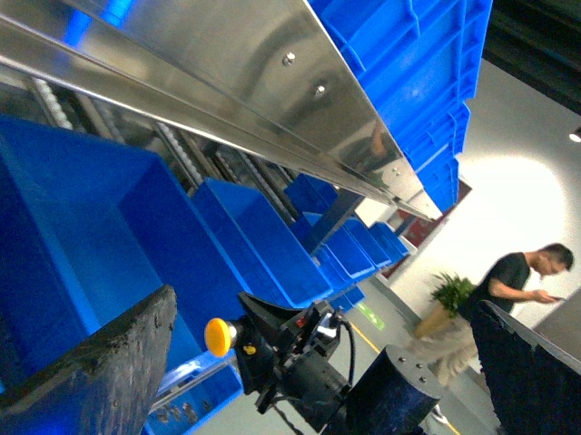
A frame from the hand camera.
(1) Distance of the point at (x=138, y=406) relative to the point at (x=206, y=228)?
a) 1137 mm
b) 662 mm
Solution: b
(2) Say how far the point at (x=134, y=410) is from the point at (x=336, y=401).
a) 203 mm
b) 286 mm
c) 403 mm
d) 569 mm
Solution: b
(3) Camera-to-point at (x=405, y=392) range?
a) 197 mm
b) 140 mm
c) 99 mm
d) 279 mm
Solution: d
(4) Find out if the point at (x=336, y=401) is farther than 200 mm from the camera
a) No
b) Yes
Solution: b
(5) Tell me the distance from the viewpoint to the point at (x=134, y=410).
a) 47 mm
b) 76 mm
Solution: b
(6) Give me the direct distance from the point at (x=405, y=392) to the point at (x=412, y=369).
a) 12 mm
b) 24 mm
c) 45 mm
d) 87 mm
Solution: b
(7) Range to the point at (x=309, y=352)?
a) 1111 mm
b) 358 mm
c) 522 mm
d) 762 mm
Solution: b
